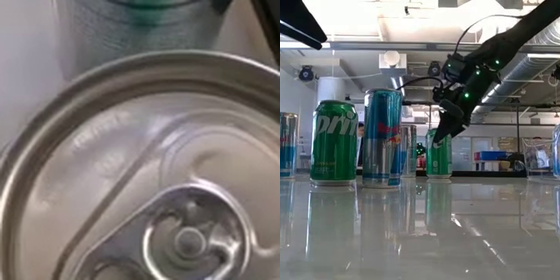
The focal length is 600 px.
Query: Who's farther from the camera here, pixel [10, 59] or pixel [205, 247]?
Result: Ranking pixel [10, 59] and pixel [205, 247] by depth, the farther comes out as pixel [10, 59].
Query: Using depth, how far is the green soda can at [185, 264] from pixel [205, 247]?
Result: The actual distance between the green soda can at [185, 264] and pixel [205, 247] is close to 3 mm.
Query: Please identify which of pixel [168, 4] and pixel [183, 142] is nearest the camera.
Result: Depth-wise, of pixel [168, 4] and pixel [183, 142], the nearer is pixel [183, 142].
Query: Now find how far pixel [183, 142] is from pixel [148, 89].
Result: The straight-line distance between pixel [148, 89] and pixel [183, 142] is 10 mm.
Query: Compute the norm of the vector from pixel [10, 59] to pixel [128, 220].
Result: The vector from pixel [10, 59] to pixel [128, 220] has a length of 151 mm.
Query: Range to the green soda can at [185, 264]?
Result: The depth of the green soda can at [185, 264] is 78 mm.
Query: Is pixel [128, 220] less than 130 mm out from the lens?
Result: yes
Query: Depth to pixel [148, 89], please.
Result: The depth of pixel [148, 89] is 89 mm.
